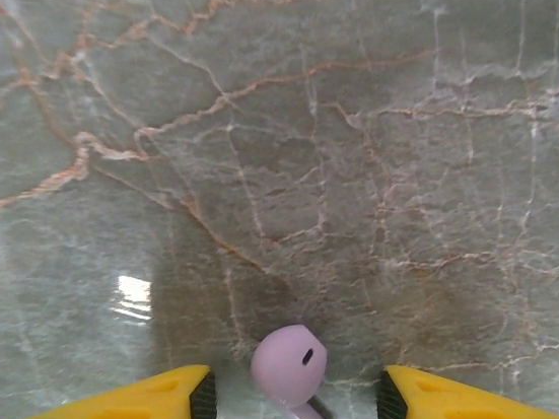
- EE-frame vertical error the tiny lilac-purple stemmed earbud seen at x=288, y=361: 1.3 centimeters up
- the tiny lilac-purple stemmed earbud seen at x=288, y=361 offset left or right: 0.2 centimeters to the left
